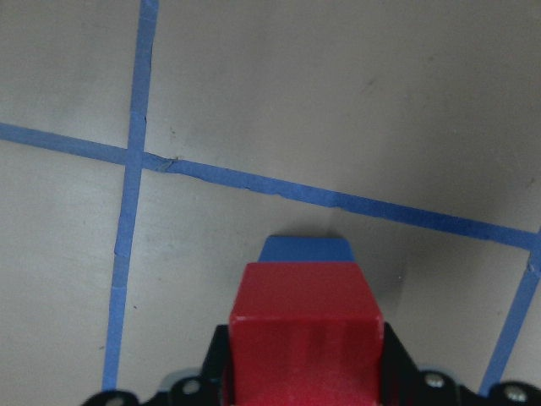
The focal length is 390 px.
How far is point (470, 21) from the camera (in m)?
0.197
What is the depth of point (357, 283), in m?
0.150
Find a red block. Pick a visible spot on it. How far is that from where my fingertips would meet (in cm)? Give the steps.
Where the fingertips would meet: pixel (301, 347), depth ≈ 16.0 cm
Red block: pixel (307, 320), depth ≈ 12.7 cm
Ahead = object depth - fingertip depth = 12.7 - 16.0 = -3.3 cm
Right of the fingertips ≈ 0.0 cm
Down from the fingertips ≈ -2.1 cm
Distance = √(ahead² + right² + down²) = √((-3.3)² + 0.0² + (-2.1)²) = 3.9 cm
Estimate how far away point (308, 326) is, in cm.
12.7
